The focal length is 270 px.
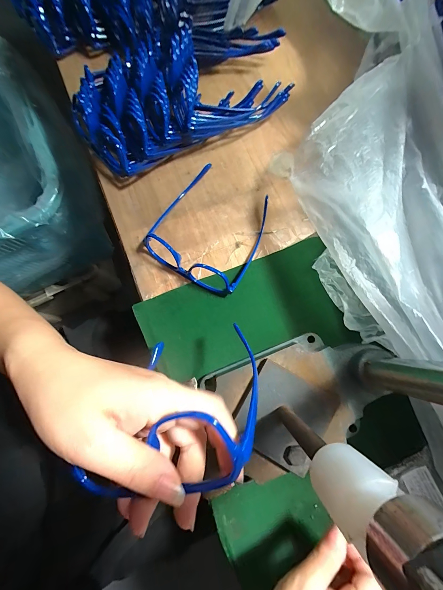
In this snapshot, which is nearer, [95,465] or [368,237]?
[95,465]

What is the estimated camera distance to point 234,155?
358 millimetres

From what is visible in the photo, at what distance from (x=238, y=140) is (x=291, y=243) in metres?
0.164

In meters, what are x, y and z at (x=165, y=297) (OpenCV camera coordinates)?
(-0.067, 0.003, 0.321)

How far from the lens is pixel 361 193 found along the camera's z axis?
0.233 m

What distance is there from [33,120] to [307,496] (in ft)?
2.440

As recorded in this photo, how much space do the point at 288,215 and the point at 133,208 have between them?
0.661 ft

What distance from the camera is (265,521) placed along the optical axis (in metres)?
0.273

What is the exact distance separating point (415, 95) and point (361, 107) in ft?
0.146

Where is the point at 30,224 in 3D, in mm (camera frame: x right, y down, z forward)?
(-334, -124, 464)

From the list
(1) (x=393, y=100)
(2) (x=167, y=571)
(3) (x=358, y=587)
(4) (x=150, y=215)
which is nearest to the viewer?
(3) (x=358, y=587)

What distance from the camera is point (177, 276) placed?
32.7cm

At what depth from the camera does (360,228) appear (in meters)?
0.229

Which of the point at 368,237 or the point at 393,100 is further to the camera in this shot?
the point at 393,100

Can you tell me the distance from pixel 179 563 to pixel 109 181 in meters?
0.662

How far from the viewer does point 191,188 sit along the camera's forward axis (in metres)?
0.347

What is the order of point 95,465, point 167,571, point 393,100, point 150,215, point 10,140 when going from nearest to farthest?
point 95,465 → point 393,100 → point 150,215 → point 167,571 → point 10,140

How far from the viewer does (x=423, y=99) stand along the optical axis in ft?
0.789

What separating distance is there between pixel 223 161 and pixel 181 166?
0.188 feet

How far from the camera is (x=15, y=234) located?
18.99 inches

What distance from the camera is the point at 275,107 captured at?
34.2 centimetres

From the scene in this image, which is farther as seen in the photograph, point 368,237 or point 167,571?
point 167,571

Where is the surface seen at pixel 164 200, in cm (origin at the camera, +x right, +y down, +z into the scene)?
(-7.4, -12.3, 34.5)
